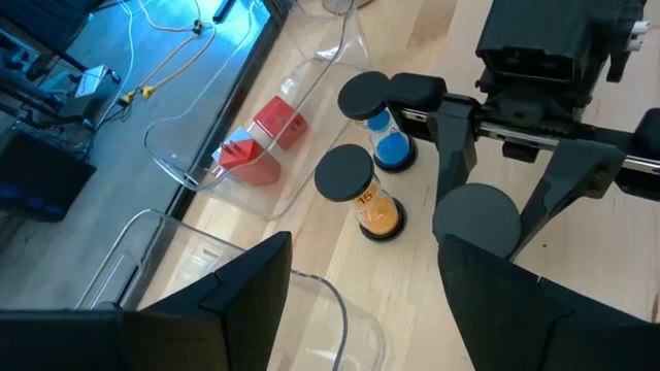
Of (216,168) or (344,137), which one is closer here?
(344,137)

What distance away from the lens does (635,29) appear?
16.0cm

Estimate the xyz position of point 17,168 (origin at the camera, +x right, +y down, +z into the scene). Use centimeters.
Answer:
(-196.3, -12.7, 205.3)

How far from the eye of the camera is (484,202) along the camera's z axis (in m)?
0.193

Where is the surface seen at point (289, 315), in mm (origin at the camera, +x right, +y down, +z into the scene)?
(-42, 123, 321)

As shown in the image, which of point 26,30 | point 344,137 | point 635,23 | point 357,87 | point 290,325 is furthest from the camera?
point 26,30

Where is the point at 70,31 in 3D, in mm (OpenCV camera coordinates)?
(-2896, -1740, 3645)

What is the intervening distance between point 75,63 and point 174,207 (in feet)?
11.388

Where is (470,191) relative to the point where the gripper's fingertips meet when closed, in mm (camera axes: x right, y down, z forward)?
(72, -18, 88)

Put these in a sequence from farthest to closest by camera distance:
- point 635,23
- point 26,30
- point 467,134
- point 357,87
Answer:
point 26,30, point 357,87, point 467,134, point 635,23

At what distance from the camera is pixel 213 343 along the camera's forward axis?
54 mm

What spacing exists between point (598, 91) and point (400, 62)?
206 mm

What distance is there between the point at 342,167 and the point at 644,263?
0.713ft

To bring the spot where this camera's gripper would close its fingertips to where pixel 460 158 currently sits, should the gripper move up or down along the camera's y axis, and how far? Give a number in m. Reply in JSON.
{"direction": "up", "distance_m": 0.038}

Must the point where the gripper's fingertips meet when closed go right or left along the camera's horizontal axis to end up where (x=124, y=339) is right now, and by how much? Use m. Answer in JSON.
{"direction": "left", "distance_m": 0.033}

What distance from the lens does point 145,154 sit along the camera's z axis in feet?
7.250

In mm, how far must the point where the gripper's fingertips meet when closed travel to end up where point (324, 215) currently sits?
249

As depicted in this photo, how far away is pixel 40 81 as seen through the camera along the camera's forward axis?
118.72 inches

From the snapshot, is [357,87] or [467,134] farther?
[357,87]

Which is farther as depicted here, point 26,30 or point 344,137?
point 26,30

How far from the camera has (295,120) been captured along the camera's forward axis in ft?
1.339

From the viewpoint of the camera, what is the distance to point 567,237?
0.252 metres

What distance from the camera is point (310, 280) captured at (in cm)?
33.0

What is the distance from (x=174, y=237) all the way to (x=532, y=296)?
0.456 meters

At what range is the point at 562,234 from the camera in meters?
0.254

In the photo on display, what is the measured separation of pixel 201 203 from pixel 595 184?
0.422 m

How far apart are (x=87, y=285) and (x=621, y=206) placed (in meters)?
2.290
